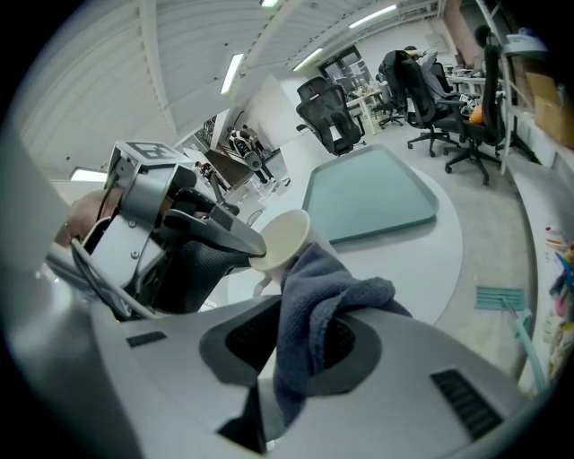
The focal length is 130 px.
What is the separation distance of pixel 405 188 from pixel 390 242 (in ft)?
0.377

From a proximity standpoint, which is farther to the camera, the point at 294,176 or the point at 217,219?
the point at 294,176

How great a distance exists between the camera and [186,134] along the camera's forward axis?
109.93 inches

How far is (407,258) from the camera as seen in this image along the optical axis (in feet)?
0.434

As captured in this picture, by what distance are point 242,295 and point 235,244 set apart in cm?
18.3

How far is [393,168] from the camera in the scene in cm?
24.2

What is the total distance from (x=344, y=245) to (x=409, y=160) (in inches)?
67.68

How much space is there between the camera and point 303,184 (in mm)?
447

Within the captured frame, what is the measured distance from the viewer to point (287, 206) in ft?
1.303

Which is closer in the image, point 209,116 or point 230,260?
point 230,260

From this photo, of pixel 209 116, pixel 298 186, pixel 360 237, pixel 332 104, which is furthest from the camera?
pixel 209 116

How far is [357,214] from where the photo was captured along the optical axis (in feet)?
0.730

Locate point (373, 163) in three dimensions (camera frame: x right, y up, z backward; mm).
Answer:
(210, 162, -295)

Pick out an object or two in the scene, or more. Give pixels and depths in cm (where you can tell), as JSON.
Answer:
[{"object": "mug", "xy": [286, 234], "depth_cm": 15.1}, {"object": "cloth", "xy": [317, 295]}]

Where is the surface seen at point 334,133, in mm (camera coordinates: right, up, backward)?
(463, 989, -1222)

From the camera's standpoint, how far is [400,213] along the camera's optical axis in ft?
0.563

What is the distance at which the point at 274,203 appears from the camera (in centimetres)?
46.9

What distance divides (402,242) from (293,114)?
16.015 feet
